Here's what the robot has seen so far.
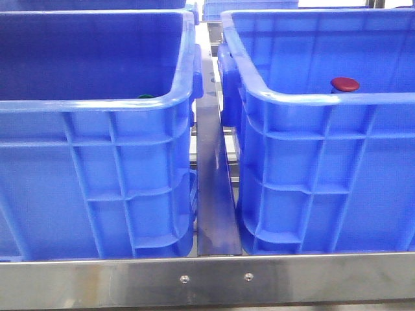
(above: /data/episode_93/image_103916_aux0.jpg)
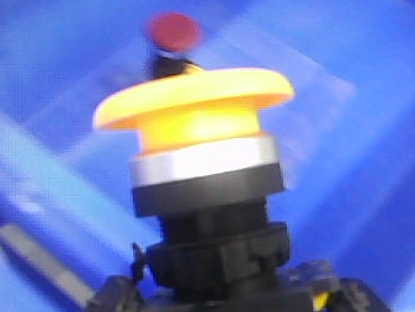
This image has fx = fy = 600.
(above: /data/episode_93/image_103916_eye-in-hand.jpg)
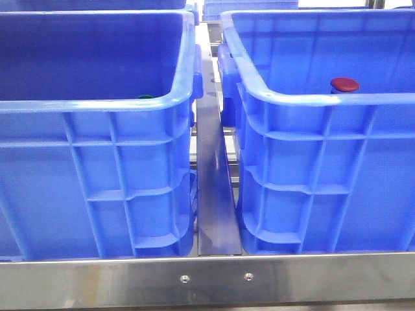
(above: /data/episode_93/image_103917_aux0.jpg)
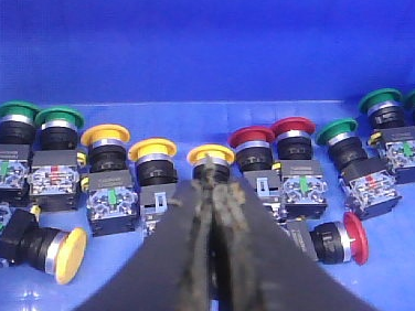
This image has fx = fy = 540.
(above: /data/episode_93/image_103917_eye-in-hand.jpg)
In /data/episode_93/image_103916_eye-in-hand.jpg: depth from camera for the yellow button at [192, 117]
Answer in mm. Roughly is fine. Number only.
109
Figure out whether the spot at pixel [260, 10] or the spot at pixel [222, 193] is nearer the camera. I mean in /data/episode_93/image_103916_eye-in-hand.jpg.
spot at pixel [222, 193]
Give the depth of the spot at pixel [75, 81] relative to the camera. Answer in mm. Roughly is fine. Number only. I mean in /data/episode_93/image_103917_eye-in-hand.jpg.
446
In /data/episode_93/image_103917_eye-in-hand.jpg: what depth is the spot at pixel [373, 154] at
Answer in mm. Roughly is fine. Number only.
459
